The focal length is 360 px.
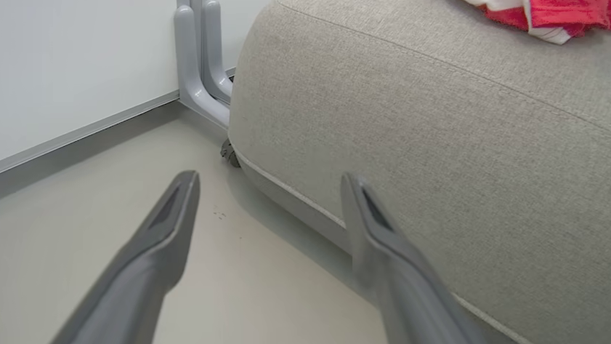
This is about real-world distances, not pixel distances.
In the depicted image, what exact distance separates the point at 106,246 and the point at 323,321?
31.8cm

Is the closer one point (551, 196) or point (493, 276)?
point (551, 196)

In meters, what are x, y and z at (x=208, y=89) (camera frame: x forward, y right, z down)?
(0.718, -0.200, -0.173)

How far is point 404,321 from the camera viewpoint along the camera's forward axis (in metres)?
0.071

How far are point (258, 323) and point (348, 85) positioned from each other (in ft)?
1.011

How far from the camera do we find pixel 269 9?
0.414m

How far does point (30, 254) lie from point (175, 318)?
22.6 centimetres

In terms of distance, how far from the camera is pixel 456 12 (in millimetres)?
365

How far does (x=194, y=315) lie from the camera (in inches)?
17.08

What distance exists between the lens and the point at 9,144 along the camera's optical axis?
0.449m

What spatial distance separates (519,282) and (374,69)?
0.782 ft

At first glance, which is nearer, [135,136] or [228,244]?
[228,244]

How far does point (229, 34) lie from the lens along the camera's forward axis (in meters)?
0.722

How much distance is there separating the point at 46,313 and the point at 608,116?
0.594 m

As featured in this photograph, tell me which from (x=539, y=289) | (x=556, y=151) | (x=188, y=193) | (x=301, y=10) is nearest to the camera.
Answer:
(x=188, y=193)

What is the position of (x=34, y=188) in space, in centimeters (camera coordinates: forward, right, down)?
(51.9, -43.7, 2.8)

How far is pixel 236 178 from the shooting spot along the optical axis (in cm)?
62.9

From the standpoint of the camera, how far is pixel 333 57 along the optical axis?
0.365 m

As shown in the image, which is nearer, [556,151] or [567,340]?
[556,151]

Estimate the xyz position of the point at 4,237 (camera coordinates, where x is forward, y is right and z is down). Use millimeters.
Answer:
(448, -426, 94)

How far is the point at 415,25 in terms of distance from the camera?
1.154ft

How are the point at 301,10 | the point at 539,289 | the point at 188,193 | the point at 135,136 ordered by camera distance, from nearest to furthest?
the point at 188,193, the point at 539,289, the point at 301,10, the point at 135,136

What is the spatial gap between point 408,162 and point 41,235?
500mm
